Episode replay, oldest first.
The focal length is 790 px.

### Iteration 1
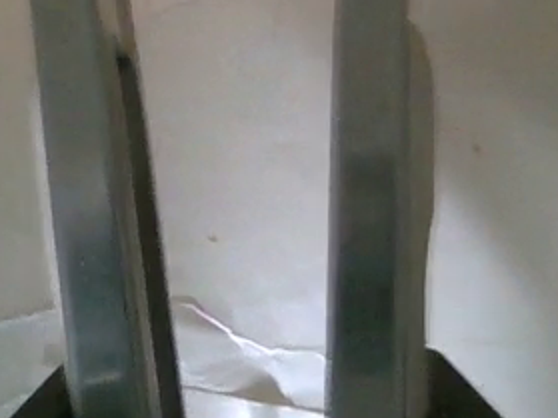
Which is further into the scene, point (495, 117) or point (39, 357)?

point (39, 357)


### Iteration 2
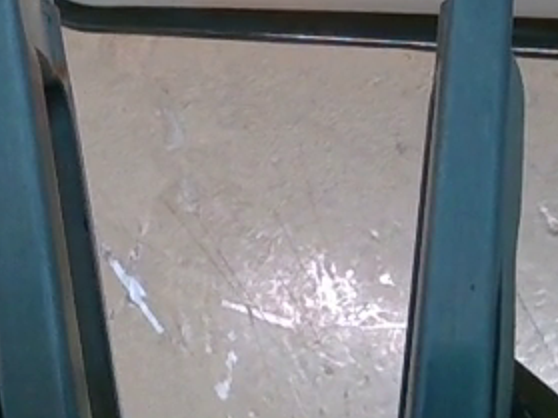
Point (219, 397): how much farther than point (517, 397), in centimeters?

18.5cm

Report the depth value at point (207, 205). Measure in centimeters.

25.3cm

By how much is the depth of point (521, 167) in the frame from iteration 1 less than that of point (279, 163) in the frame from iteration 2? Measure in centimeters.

6.0cm

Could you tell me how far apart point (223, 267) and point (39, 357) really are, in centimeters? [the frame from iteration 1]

7.2cm

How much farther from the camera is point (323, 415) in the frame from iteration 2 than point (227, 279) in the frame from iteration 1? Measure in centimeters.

4.0cm

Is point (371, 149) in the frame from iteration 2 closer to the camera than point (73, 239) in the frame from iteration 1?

no

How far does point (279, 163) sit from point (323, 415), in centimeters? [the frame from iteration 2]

7.9cm

